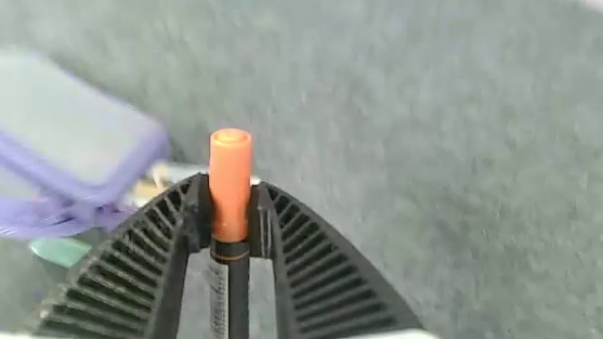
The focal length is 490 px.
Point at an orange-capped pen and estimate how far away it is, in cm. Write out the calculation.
Position in the image: (230, 163)
Opposite edges: (230, 128), (230, 242)
Size in the image = 242 − 128 = 114 px
True size ≈ 3.0 cm
Depth = focal length × true size / size in the image = 490 × 3.0 / 114 = 12.9 cm
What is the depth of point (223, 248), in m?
0.13
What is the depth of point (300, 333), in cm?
8.5
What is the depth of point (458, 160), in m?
0.39
